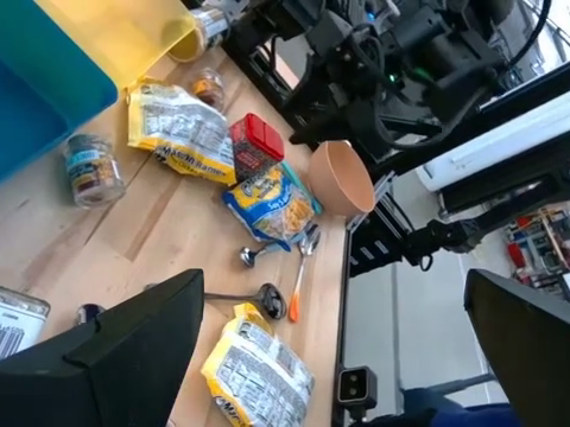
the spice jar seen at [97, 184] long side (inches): 2.5
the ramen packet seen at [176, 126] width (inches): 3.2
